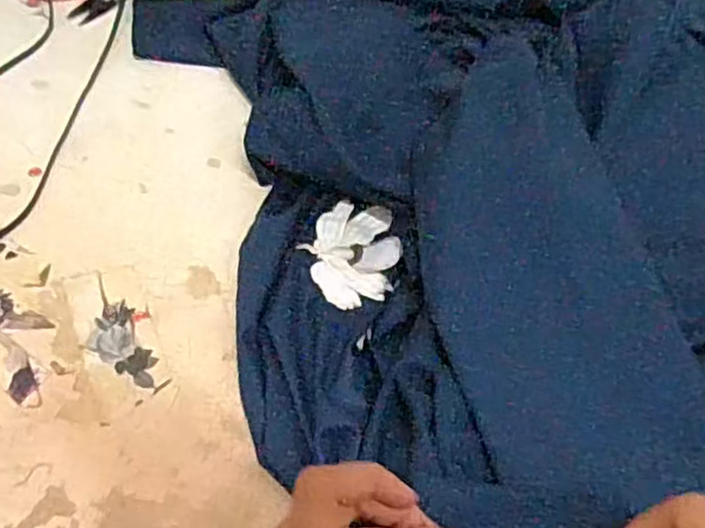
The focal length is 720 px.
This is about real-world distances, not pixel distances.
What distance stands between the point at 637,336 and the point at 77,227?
0.350 meters

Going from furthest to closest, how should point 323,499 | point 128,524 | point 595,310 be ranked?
point 595,310
point 128,524
point 323,499

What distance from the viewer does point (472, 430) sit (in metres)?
0.362

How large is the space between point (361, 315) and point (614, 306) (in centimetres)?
14.3

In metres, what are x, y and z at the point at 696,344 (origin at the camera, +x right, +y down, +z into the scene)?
(0.186, 0.046, 0.408)

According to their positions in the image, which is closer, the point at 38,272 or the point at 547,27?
the point at 38,272

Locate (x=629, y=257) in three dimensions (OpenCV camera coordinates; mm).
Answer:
(160, -2, 436)

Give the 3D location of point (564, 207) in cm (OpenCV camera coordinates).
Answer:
(12.8, -3.3, 45.4)

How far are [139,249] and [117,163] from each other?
0.264 ft

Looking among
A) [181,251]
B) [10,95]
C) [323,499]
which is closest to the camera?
[323,499]

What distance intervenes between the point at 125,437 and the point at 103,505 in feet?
0.126

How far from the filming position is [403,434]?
36.8 cm

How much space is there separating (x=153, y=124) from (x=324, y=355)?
0.790ft

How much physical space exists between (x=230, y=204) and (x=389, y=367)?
6.75 inches

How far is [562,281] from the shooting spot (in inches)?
16.81

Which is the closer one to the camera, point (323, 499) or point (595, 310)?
point (323, 499)

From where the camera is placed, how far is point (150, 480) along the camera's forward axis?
1.208ft

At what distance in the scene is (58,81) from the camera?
55.7cm

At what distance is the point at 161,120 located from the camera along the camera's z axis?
0.540 m

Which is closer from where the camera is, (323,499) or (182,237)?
(323,499)

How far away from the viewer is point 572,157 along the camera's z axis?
47.3 cm

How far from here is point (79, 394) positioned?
1.306 ft

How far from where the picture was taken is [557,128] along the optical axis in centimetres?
48.7
